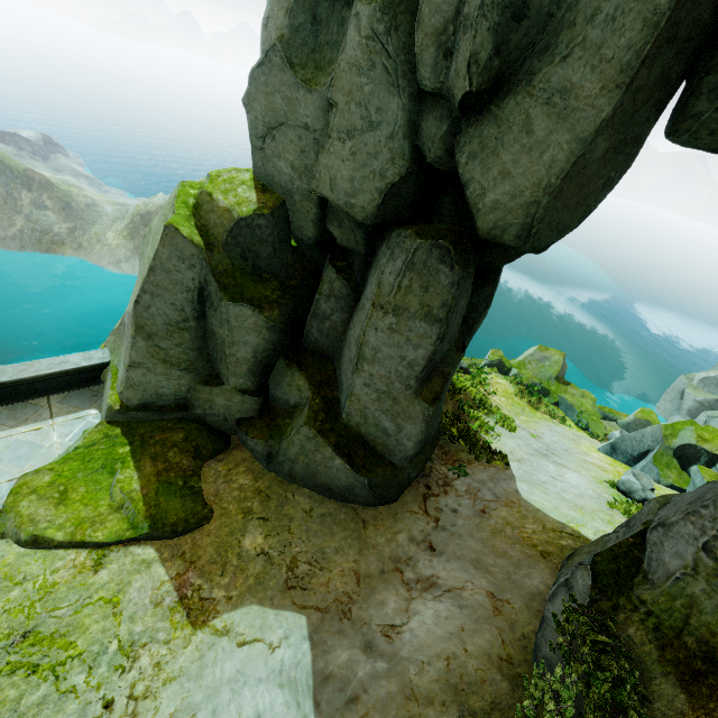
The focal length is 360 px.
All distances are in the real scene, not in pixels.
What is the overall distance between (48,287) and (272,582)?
39361 mm

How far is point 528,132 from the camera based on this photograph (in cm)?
539

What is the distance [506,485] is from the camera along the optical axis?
1037 cm

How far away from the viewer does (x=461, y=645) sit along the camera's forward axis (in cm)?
611

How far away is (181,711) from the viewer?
5953 mm

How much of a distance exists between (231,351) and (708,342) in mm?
94276

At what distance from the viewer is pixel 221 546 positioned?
8.02m

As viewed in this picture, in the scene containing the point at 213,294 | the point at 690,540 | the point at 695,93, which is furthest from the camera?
the point at 213,294

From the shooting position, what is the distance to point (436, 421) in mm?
9562

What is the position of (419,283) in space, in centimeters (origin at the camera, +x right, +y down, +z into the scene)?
(129, -163, 773)

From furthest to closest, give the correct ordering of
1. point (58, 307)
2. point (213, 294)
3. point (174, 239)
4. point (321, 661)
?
point (58, 307), point (213, 294), point (174, 239), point (321, 661)

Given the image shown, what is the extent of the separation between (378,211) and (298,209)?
2687mm

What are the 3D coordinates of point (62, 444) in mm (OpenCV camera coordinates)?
(-7969, 2305, 9641)

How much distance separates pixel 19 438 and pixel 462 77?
12.9 m

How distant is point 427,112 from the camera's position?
6305 mm

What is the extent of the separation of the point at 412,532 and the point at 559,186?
26.3 feet

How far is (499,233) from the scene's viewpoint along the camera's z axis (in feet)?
21.1

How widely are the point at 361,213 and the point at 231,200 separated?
350cm

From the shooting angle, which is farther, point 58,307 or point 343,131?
point 58,307

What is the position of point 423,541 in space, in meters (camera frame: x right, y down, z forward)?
(1.58, 4.47, 8.80)

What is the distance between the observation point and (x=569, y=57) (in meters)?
4.73

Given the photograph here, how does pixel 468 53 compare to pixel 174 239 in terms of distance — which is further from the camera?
pixel 174 239

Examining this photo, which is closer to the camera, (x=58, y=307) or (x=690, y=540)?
(x=690, y=540)
